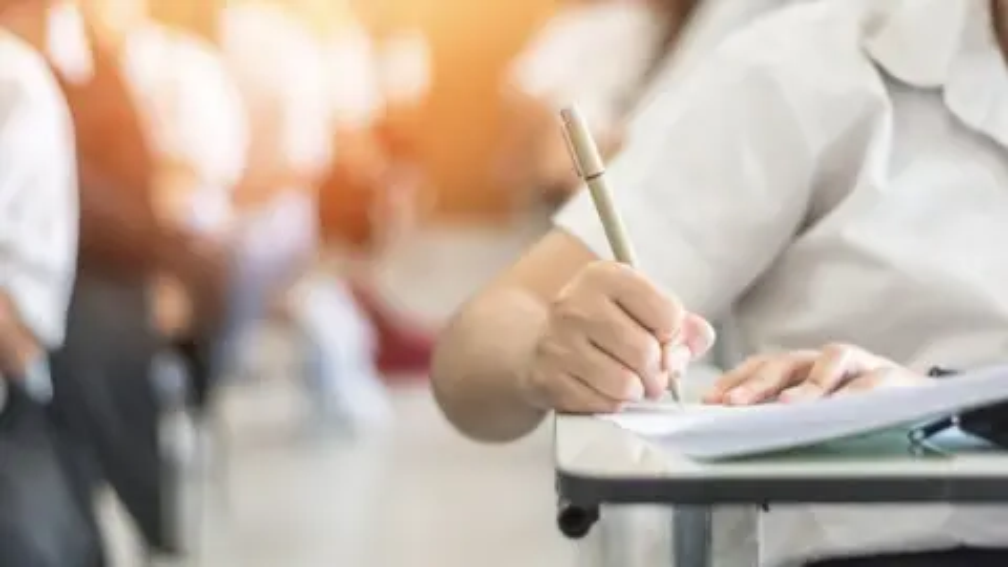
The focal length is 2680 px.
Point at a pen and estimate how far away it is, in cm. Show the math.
Location: (599, 192)
Endpoints: (568, 108), (681, 400)
Apparent size = √((681 − 568)² + (400 − 108)²) = 313 px
Actual size ≈ 13.8 cm
Depth = focal length × actual size / apparent size = 2680 × 13.8 / 313 = 118.2 cm
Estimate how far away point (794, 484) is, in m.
1.027
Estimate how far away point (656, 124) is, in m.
1.357
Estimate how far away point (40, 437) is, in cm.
168.6
